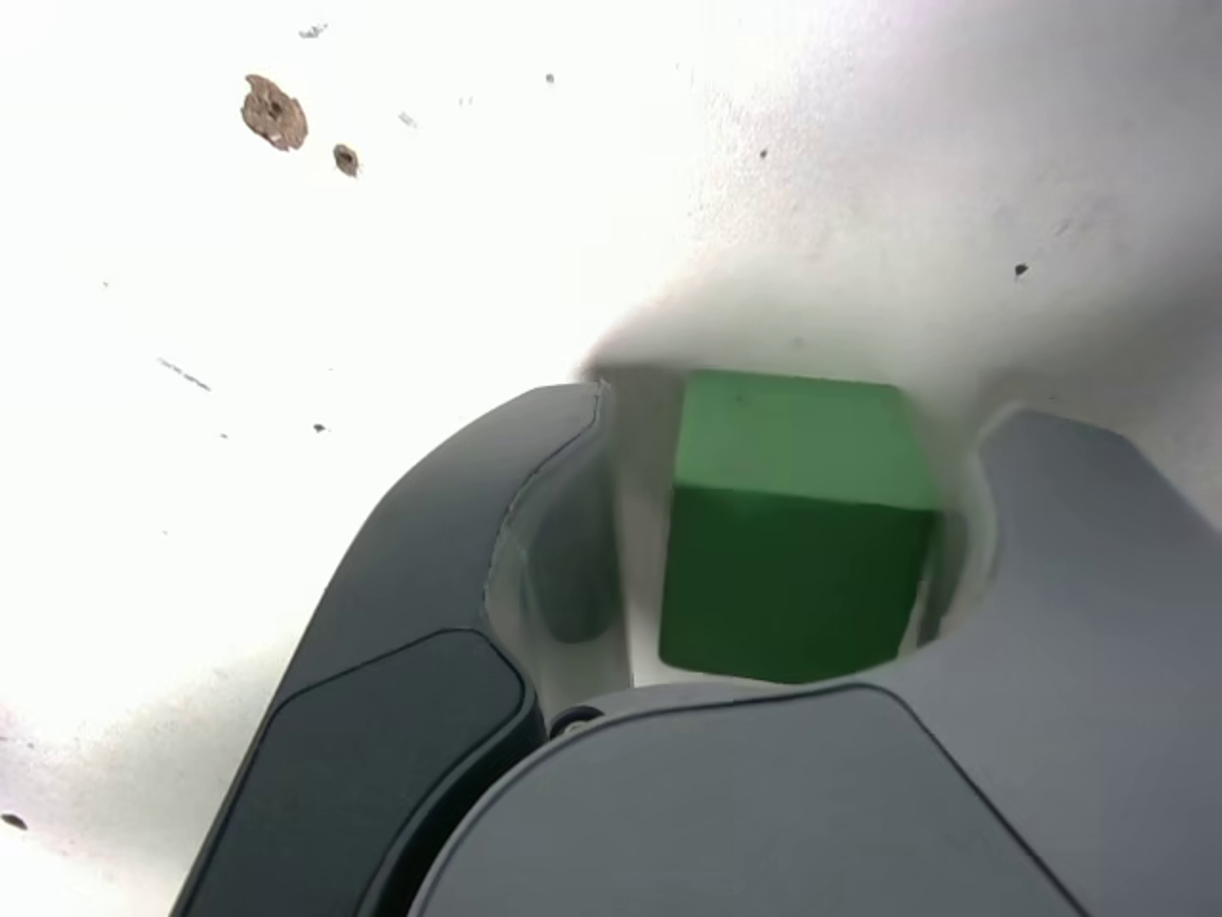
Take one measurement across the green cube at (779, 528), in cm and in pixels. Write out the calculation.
Real size ≈ 4.0 cm
Endpoints: (670, 519), (934, 542)
Size in the image = √((934 - 670)² + (542 - 519)²) = 265 px
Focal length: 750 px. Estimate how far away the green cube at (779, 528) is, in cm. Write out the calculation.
Distance = focal length × real size / size in the image = 750 × 4.0 / 265 = 11.3 cm
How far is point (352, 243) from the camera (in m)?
0.143
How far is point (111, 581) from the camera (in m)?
0.208
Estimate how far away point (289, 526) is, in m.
0.185
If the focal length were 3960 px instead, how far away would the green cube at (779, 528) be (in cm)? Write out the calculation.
Distance = focal length × real size / size in the image = 3960 × 4.0 / 265 = 59.8 cm
